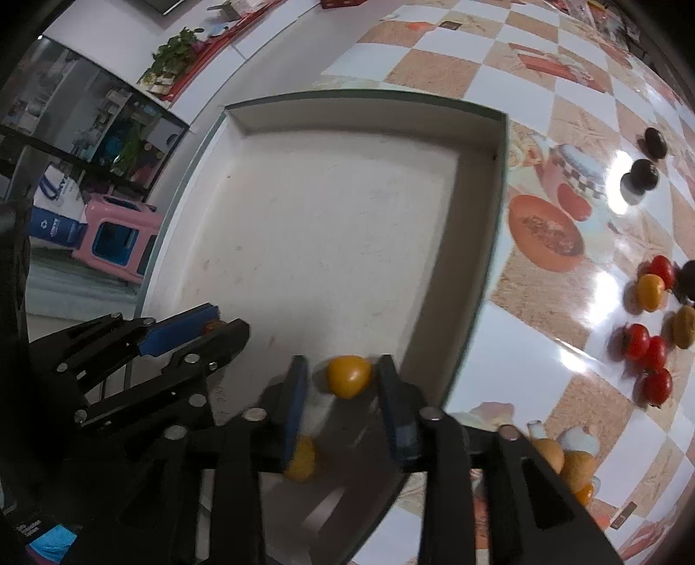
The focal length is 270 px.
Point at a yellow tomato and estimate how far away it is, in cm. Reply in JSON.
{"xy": [350, 376], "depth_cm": 11.1}
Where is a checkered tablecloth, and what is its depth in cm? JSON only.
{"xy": [521, 330], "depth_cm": 11.2}
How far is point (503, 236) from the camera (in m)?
0.12
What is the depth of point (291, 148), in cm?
17.1
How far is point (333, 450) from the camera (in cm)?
13.0
